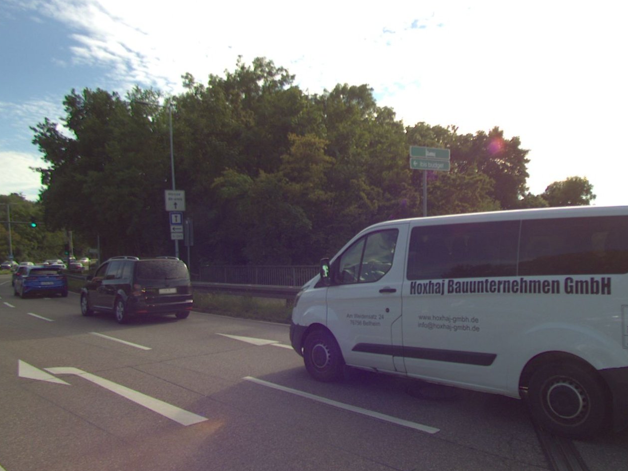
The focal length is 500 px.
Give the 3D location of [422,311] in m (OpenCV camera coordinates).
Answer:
(1.10, 0.75, 4.93)

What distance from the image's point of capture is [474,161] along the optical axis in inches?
2128

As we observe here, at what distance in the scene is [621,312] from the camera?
365 cm

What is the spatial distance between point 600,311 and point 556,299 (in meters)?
0.35

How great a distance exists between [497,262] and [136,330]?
9.17 metres

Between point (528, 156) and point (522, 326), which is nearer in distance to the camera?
point (522, 326)

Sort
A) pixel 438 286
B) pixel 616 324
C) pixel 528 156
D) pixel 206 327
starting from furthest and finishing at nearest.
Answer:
pixel 528 156 → pixel 206 327 → pixel 438 286 → pixel 616 324

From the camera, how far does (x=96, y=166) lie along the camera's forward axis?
31.8m

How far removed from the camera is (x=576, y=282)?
385cm

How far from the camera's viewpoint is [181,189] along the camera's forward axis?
27.1 metres

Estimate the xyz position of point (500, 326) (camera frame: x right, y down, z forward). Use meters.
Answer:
(1.66, 0.78, 4.31)

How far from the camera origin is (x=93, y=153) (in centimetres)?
3296

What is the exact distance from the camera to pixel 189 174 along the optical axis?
25725mm

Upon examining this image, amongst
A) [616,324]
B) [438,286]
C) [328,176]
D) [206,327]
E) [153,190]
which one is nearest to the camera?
[616,324]

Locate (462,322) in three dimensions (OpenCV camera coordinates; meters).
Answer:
(1.40, 0.79, 4.58)

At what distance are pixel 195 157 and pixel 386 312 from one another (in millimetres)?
21696

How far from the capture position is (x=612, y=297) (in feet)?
12.1

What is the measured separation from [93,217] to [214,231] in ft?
36.1

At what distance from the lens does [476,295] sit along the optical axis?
14.7 ft

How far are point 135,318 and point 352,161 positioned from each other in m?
15.2

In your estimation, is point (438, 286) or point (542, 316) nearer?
point (542, 316)

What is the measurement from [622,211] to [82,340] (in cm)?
950

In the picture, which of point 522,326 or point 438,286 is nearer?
point 522,326
